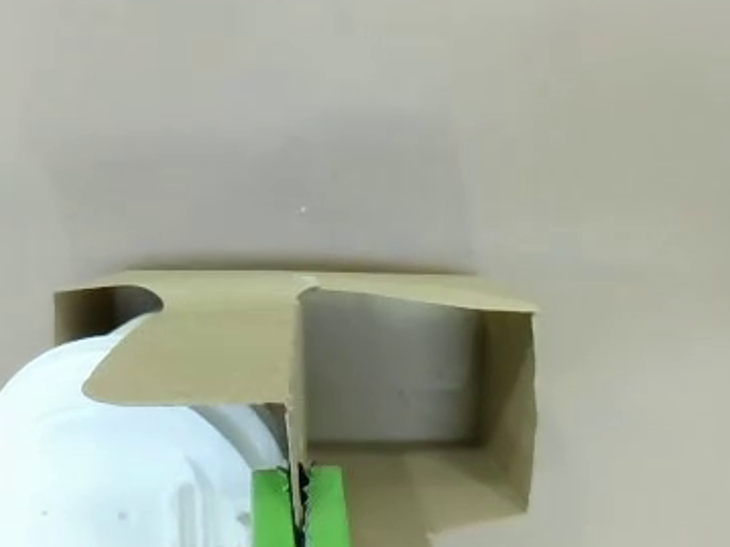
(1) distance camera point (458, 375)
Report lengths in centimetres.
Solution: 36.7 cm
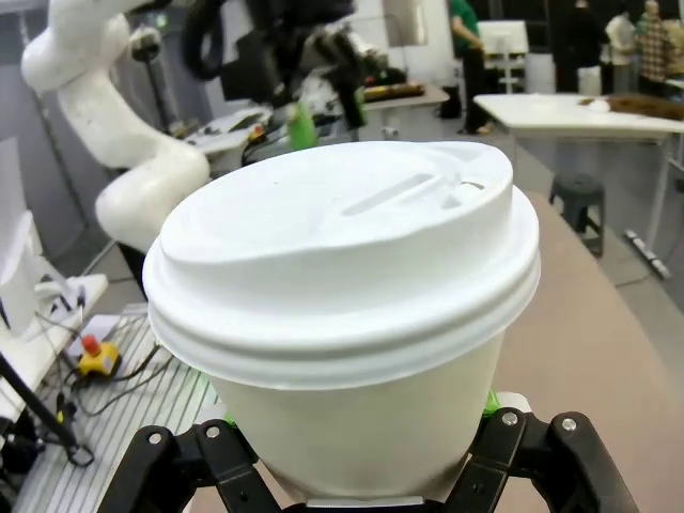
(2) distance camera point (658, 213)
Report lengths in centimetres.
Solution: 172.7 cm
